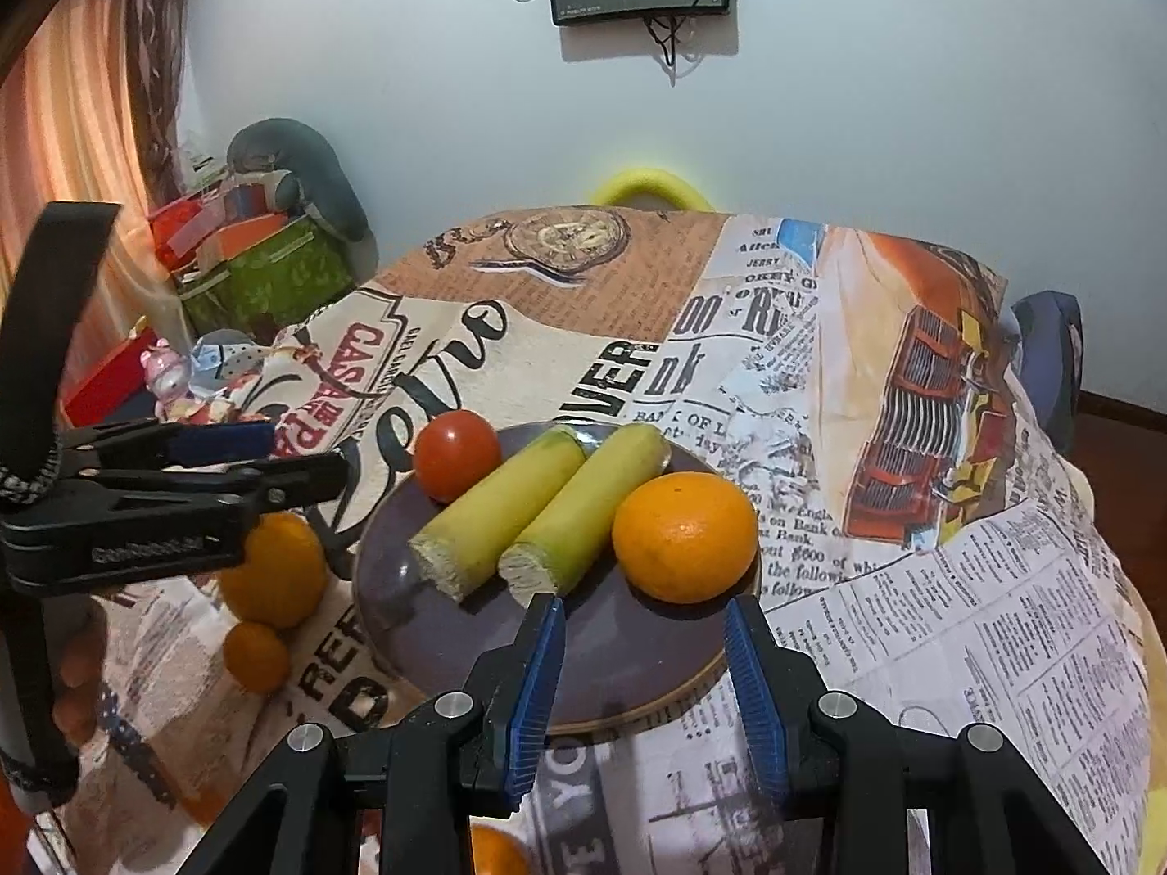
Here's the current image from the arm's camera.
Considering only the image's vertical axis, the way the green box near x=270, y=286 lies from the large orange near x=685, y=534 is up.
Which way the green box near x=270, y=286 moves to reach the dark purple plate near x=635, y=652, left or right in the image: right.
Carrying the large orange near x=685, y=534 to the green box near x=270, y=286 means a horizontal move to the left in the frame.
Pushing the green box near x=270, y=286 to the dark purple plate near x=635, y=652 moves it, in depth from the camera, closer
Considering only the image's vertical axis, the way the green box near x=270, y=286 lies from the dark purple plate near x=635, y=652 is up.
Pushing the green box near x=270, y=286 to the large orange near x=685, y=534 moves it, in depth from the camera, closer
